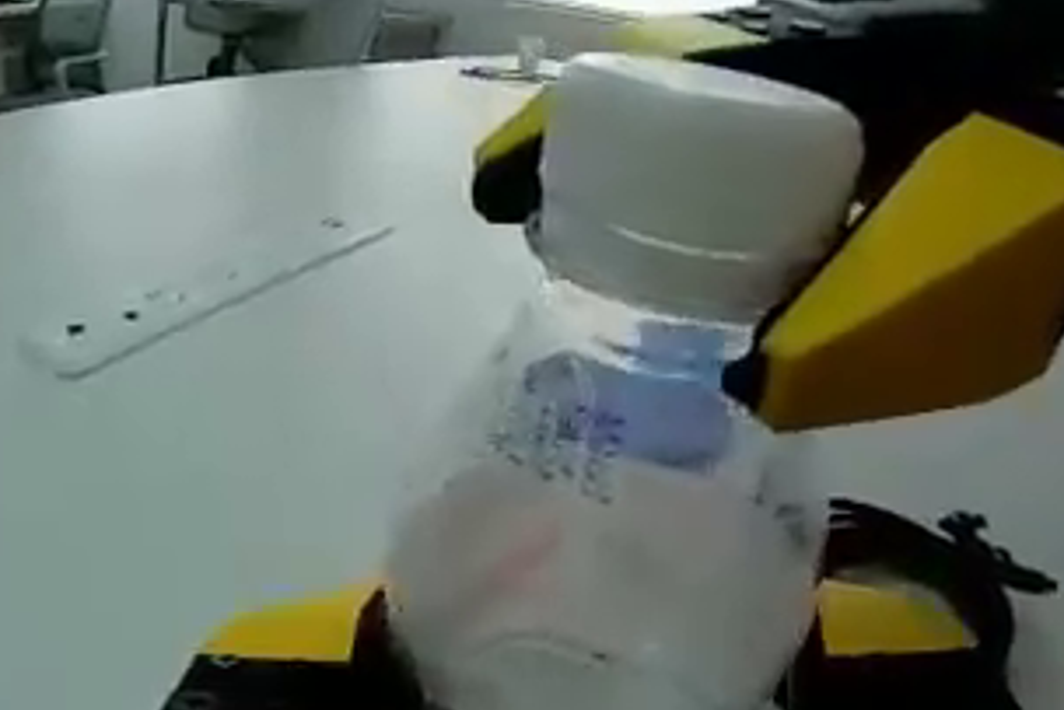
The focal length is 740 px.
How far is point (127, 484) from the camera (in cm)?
23.0
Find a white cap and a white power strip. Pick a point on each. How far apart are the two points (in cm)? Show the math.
White cap: at (694, 166), depth ≈ 6.3 cm
White power strip: at (204, 295), depth ≈ 38.2 cm
Offset in the image plane ≈ 23.1 cm
Depth offset = 38.2 - 6.3 = 31.9 cm
Total distance = √(offset in the image plane² + depth offset²) = √(23.1² + 31.9²) = 39.4 cm
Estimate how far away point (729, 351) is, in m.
0.07
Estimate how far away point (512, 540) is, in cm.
7.3
